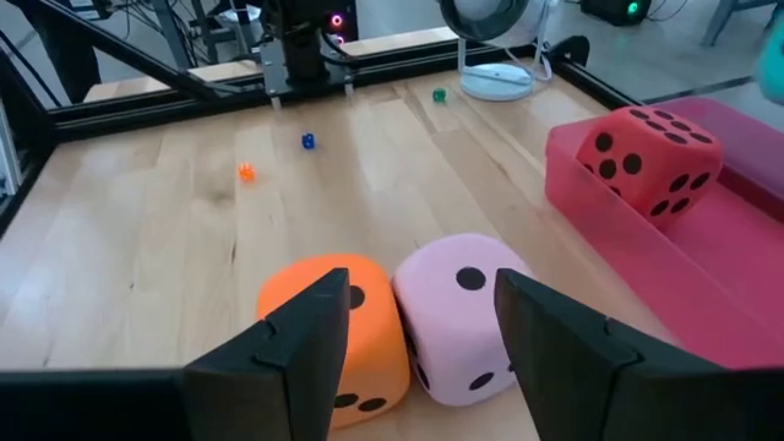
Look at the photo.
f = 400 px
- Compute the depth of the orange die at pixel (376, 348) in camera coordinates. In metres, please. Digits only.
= 0.211
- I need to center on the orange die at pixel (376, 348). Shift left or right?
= left
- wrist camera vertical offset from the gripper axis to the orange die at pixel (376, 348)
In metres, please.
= 0.084 down
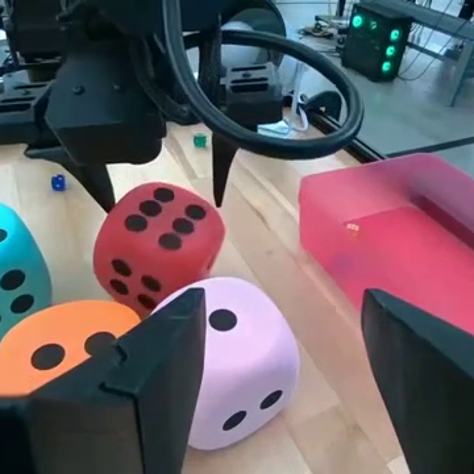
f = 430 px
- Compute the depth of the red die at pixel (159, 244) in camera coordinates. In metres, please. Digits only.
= 0.307
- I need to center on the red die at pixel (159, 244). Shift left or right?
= left
